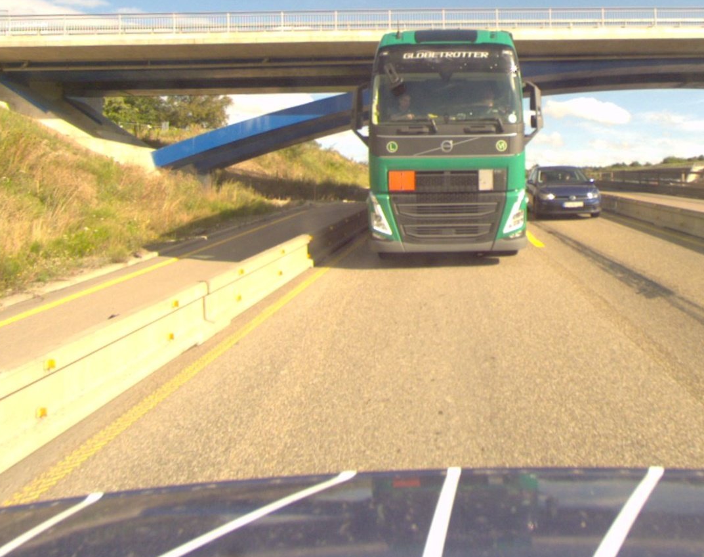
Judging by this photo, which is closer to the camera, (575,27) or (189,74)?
(575,27)

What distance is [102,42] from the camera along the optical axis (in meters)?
27.9

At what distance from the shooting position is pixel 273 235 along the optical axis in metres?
15.9

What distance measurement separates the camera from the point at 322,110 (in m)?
29.4

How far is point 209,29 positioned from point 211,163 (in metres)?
9.55

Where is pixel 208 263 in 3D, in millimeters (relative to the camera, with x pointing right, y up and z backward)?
(-2515, 356, -11763)

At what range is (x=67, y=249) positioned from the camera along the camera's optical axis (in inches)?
468

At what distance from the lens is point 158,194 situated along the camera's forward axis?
735 inches

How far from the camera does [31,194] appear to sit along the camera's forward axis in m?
15.8

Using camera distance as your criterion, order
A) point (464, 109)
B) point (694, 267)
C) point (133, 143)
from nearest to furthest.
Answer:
point (694, 267)
point (464, 109)
point (133, 143)

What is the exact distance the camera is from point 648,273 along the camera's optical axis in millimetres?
8143

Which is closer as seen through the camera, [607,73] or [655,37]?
[655,37]

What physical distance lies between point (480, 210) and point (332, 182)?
3434 cm

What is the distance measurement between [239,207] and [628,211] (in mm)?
12209

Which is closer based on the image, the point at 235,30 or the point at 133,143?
the point at 235,30

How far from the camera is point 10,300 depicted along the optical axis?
8735mm

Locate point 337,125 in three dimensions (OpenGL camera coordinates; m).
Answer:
(-0.65, 8.87, -34.42)

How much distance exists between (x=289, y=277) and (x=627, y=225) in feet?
30.2

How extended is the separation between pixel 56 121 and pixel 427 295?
96.2 ft

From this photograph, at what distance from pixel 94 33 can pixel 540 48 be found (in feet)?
69.1

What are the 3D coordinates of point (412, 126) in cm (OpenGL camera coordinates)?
(96, 231, -891)

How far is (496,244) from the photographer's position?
9075 millimetres

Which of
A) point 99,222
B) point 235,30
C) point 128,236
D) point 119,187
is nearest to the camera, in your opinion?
point 128,236
